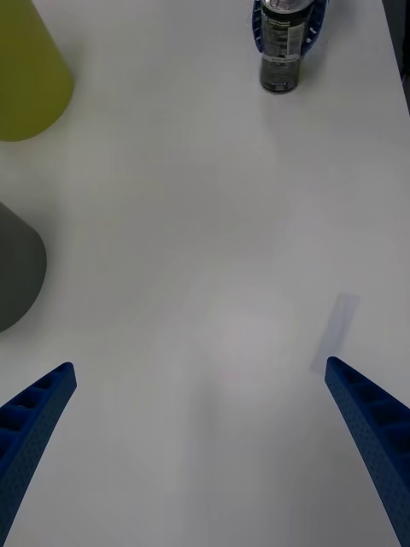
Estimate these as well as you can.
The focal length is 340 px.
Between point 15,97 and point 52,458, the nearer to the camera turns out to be point 52,458.
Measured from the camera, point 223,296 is 14.3 inches away.
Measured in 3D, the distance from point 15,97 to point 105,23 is 8.6 inches.
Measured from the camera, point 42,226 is 17.2 inches away.
